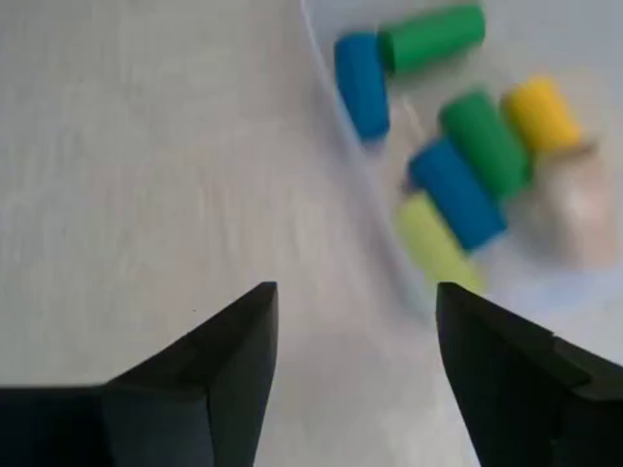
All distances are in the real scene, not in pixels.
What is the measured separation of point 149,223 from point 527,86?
0.239m

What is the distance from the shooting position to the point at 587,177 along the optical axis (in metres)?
0.201

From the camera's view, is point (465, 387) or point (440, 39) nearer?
point (465, 387)

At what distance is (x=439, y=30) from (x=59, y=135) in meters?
0.254

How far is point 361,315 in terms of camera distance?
24.1 cm

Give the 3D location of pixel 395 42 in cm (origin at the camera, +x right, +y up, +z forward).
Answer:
(5.0, 11.3, 24.7)

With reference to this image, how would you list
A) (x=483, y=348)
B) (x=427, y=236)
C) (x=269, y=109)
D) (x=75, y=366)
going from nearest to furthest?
1. (x=483, y=348)
2. (x=427, y=236)
3. (x=75, y=366)
4. (x=269, y=109)

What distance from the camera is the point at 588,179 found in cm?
20.1

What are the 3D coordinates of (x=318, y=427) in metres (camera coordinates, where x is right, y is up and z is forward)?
(0.004, -0.105, 0.227)

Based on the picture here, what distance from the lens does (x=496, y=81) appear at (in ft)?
0.904

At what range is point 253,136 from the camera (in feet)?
0.903

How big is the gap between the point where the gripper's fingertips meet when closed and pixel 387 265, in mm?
142

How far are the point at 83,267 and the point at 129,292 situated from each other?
0.034 metres

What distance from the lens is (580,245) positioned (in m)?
0.211

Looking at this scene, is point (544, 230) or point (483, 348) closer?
point (483, 348)

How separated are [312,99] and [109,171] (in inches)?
5.50

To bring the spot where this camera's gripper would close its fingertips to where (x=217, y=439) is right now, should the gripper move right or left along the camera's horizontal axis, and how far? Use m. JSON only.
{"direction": "left", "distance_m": 0.026}

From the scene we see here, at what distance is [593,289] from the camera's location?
0.237 meters

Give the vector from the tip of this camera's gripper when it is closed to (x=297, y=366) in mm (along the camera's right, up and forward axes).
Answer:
(-20, -56, 127)

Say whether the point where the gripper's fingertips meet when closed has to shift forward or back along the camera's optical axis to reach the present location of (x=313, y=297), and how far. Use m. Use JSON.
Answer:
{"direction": "forward", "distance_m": 0.137}

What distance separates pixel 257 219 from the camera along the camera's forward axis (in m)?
0.260

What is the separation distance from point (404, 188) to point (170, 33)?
0.199 m

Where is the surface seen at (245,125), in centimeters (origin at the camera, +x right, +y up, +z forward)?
(-4.3, 7.1, 27.8)

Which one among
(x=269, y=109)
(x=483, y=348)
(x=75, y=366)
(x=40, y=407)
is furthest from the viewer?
(x=269, y=109)

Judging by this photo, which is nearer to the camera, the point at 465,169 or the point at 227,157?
the point at 465,169

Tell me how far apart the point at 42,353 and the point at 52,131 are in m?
0.144

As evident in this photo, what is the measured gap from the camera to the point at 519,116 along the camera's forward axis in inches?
9.55
